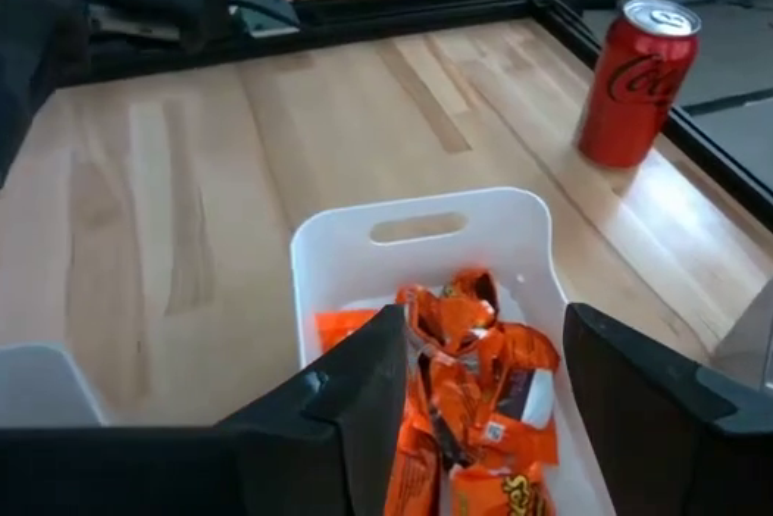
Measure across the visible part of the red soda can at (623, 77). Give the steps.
Real size ~ 6.3 cm
Edges: (597, 65), (672, 101)
Apparent size = sqrt((672 - 597)**2 + (101 - 65)**2) = 83 px
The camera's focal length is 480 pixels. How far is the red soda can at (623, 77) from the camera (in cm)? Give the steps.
Distance from the camera = focal length * real size / apparent size = 480 * 6.3 / 83 = 36.4 cm
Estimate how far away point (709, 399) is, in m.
0.066
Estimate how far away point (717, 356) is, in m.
0.298
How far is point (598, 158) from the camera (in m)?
0.405
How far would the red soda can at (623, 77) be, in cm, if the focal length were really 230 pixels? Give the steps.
Distance from the camera = focal length * real size / apparent size = 230 * 6.3 / 83 = 17.5 cm
